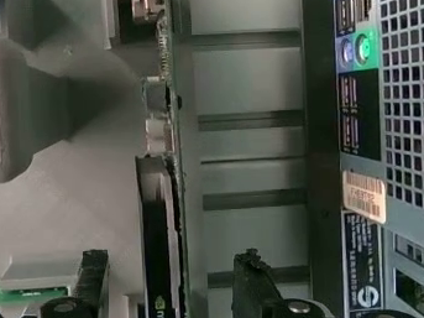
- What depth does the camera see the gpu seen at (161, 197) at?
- Roughly 0.162m.
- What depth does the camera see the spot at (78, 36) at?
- Roughly 0.224m.
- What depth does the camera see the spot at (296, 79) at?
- Roughly 0.247m.
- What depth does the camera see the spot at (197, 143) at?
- Roughly 0.241m.
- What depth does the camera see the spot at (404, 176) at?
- Roughly 0.186m.
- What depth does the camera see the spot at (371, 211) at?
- Roughly 0.212m.
